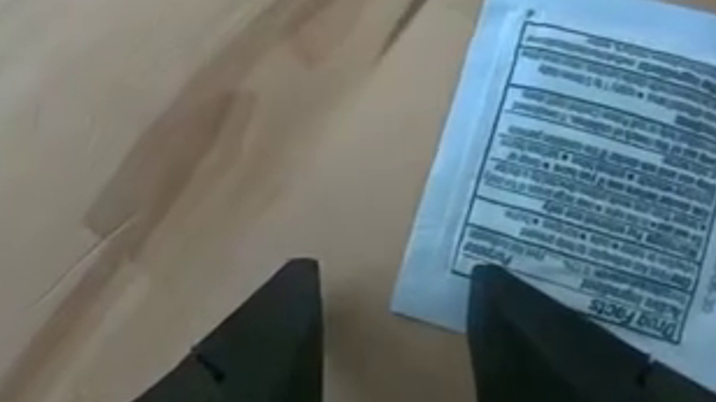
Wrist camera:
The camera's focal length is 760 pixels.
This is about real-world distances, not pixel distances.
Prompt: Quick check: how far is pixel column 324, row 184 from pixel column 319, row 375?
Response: approx. 1.2 inches

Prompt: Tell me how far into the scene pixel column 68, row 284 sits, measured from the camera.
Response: approx. 4.5 inches

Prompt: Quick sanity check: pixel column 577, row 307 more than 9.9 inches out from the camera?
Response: nope

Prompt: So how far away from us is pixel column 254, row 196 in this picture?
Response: approx. 4.6 inches

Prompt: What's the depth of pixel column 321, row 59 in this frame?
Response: approx. 4.7 inches

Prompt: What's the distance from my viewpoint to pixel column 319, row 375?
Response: approx. 3.9 inches

